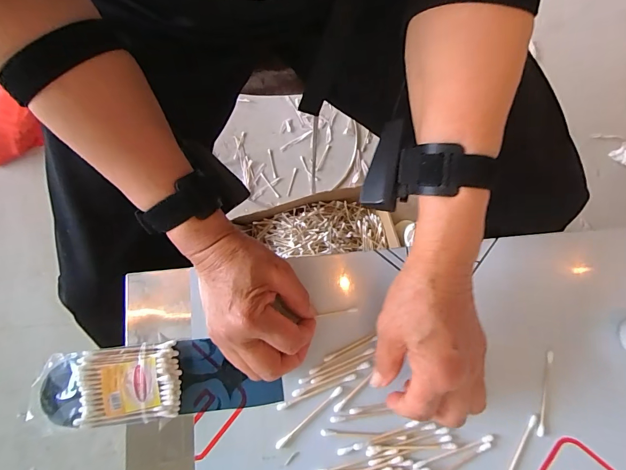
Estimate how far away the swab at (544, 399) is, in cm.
30.9
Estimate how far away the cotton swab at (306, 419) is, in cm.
30.4
